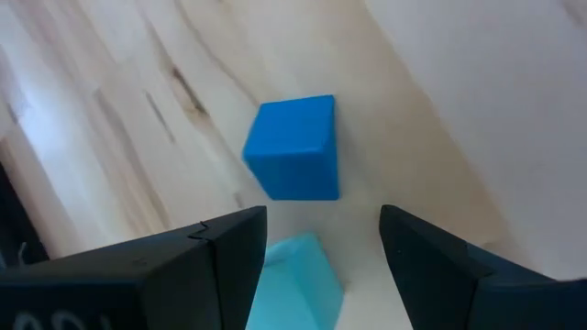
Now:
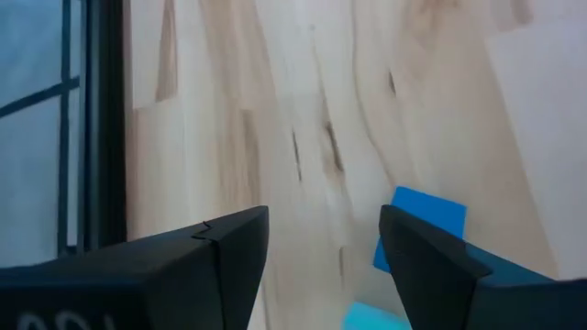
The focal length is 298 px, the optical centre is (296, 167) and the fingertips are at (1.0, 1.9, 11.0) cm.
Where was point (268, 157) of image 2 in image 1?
[136, 131]
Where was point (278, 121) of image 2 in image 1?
[129, 88]
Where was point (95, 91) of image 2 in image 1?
out of view
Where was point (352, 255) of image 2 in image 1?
[248, 196]
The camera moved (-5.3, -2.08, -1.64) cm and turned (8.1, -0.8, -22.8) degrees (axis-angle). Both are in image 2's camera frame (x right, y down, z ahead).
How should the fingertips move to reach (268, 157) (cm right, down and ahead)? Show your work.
Match in image 1: (136, 131)
Lens distortion: small
With the camera's turn undone = (136, 131) rotated by (-8.1, 0.8, 22.8) degrees = (162, 116)
Disparity in x = 162 - 268 = -106 px
Pixels from centre = 162 - 296 = -134 px
Depth = (focal length * move right - pixels from centre * move ahead) / disparity = (298 * (-5.3) - (-134) * (-1.64)) / (-106) = (-1579.4 - 219.76) / (-106) = -1799.16 / (-106) = 17.0 cm
Right of the camera = (x - centre x) * depth / focal length = (268 - 296) * 17.0 / 298 = -1.6 cm
Down from the camera = (y - centre y) * depth / focal length = (157 - 167) * 17.0 / 298 = -0.6 cm
From the fingertips = (right, down, depth) - fingertips = (-1.6, -0.6, 17.0) - (1.0, 1.9, 11.0) = (-2.6, -2.5, 6.0) cm
Between the fingers? no
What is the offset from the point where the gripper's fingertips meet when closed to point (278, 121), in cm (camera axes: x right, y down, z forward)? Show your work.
Match in image 1: (129, 88)
Lens distortion: small
With the camera's turn undone = (129, 88) rotated by (-8.1, 0.8, 22.8) degrees = (174, 77)
Disparity in x = 174 - 278 = -104 px
Pixels from centre = 174 - 296 = -122 px
Depth = (focal length * move right - pixels from centre * move ahead) / disparity = (298 * (-5.3) - (-122) * (-1.64)) / (-104) = (-1579.4 - 200.08) / (-104) = -1779.48 / (-104) = 17.1 cm
Right of the camera = (x - centre x) * depth / focal length = (278 - 296) * 17.1 / 298 = -1.0 cm
Down from the camera = (y - centre y) * depth / focal length = (121 - 167) * 17.1 / 298 = -2.6 cm
From the fingertips = (right, down, depth) - fingertips = (-1.0, -2.6, 17.1) - (1.0, 1.9, 11.0) = (-2.0, -4.5, 6.1) cm
Between the fingers? no
